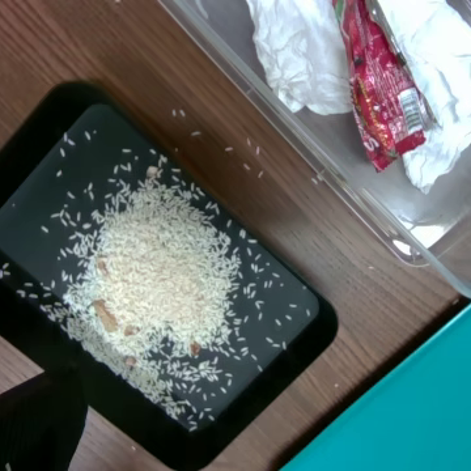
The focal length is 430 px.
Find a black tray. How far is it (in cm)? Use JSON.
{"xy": [76, 136], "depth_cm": 33.1}
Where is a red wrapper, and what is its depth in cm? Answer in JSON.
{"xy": [390, 113], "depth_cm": 31.8}
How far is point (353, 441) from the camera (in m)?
0.387
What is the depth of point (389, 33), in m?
0.296
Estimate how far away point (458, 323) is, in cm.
37.5
